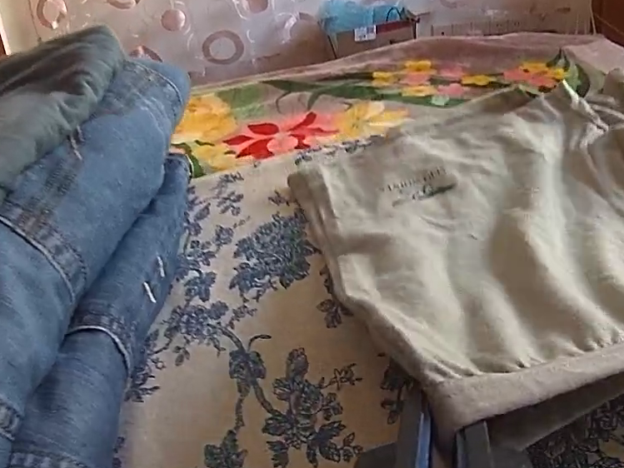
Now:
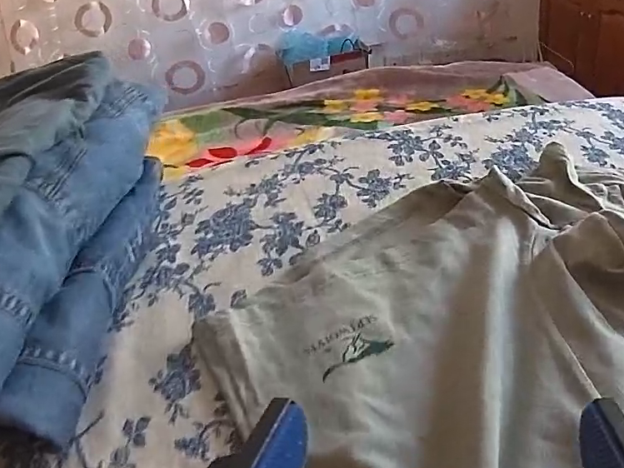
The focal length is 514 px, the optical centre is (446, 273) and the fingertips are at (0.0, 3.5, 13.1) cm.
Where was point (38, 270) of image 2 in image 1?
[17, 352]
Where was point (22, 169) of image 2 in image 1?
out of view
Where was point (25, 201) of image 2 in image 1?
out of view
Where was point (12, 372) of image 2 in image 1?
out of view
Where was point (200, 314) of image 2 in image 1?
[246, 383]
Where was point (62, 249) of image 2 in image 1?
[51, 310]
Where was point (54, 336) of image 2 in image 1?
[52, 432]
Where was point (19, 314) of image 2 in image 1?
out of view
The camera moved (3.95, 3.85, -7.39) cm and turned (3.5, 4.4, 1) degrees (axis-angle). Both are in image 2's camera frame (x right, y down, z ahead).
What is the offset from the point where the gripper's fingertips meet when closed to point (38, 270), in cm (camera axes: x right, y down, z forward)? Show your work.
Same point in image 1: (17, 352)
Lens distortion: too large to triangulate
Estimated depth ≈ 19.2 cm
Right of the camera ≈ -19.9 cm
Down from the camera ≈ -0.2 cm
From the fingertips = (right, down, depth) − fingertips = (-19.9, -0.2, 19.2) − (0.0, 3.5, 13.1) = (-19.9, -3.7, 6.1) cm
Is that point where the fingertips would close? no
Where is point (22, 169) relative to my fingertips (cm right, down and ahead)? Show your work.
Same point in image 1: out of view, so can't triangulate
Estimated depth ≈ 19.5 cm
Right of the camera ≈ -22.1 cm
Down from the camera ≈ -5.4 cm
From the fingertips = (right, down, depth) − fingertips = (-22.1, -5.4, 19.5) − (0.0, 3.5, 13.1) = (-22.1, -8.9, 6.4) cm
Is that point where the fingertips would close? no
